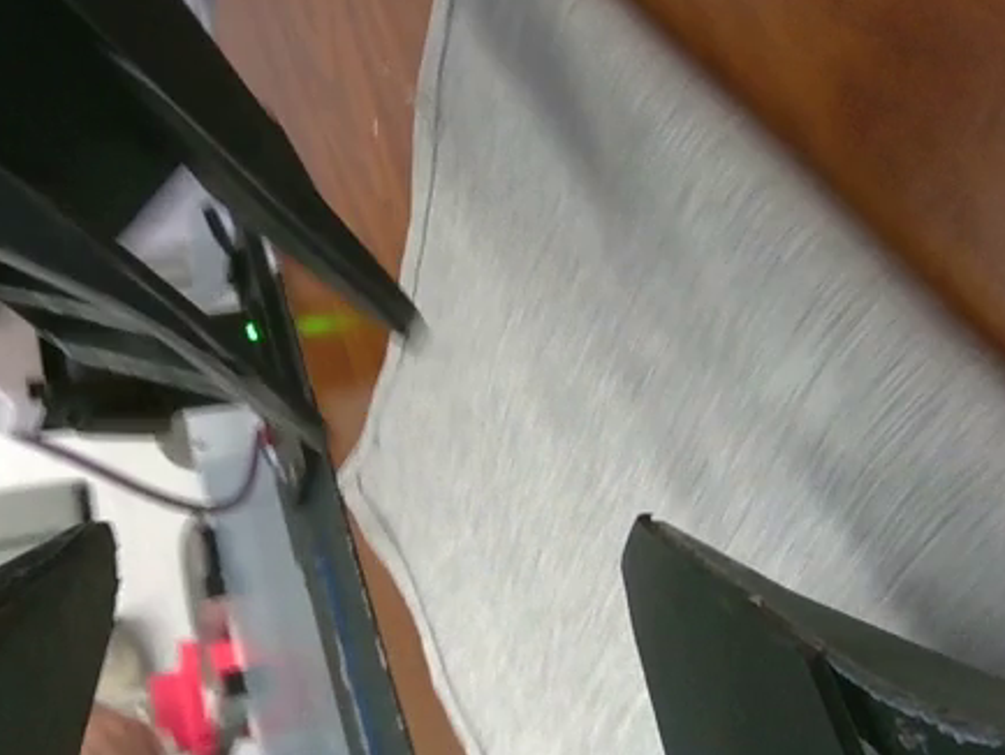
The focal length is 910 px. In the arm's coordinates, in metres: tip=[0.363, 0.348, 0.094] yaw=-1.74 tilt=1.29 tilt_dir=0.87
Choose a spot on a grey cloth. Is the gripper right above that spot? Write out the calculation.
Grey cloth: pixel (670, 332)
Going straight down, the gripper lands at: (769, 472)
Offset right in the picture ≈ -0.035 m
Offset up in the picture ≈ 0.019 m
Picture right, in the arm's axes = (cos(yaw), sin(yaw)) = (cos(-1.74), sin(-1.74)) = (-0.168, -0.986)
Picture up, in the arm's axes = (-sin(yaw), cos(yaw)) = (0.986, -0.168)
Move = offset right × picture right + offset up × picture up = -0.035 × (-0.168, -0.986) + 0.019 × (0.986, -0.168) = (0.025, 0.031) m
Goal = tip + move = (0.363, 0.348) + (0.025, 0.031) = (0.388, 0.379) m
Length of the move = √(0.025² + 0.031²) = 0.040 m
Lined up (within 0.02 m)? 0.040 ≥ 0.02, so no
